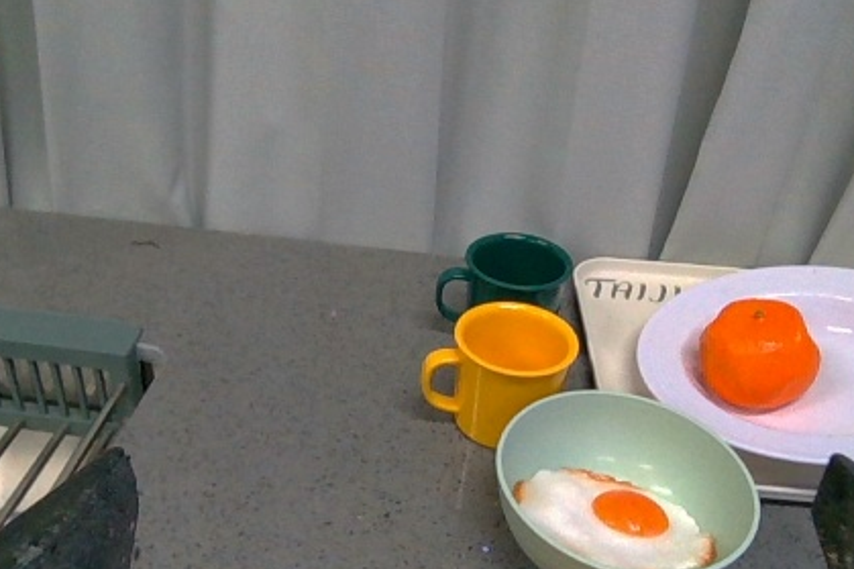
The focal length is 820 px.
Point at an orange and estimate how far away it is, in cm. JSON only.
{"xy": [759, 357], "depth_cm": 52.2}
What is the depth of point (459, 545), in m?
0.441
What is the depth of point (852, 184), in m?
0.624
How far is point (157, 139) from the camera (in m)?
0.703
